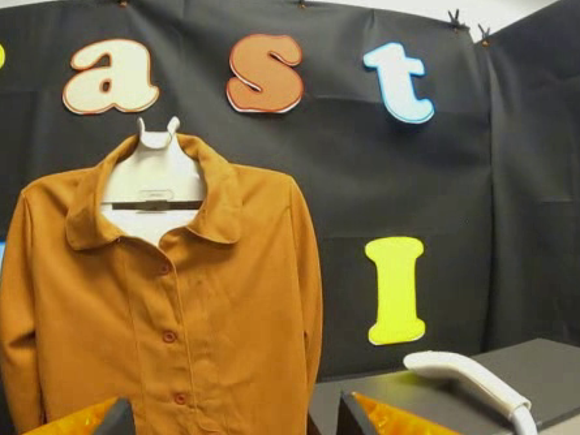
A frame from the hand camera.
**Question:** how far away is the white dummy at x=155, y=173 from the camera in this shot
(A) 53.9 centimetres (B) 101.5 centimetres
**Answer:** (A)

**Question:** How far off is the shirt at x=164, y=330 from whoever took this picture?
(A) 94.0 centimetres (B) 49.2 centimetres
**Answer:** (B)

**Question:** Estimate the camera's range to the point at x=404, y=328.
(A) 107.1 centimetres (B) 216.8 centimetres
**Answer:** (A)

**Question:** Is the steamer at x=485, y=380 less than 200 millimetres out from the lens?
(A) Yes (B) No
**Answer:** (B)

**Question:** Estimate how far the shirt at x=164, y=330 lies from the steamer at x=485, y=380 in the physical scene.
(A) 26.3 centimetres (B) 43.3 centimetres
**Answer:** (B)

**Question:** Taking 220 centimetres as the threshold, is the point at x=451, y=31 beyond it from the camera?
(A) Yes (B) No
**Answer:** (B)

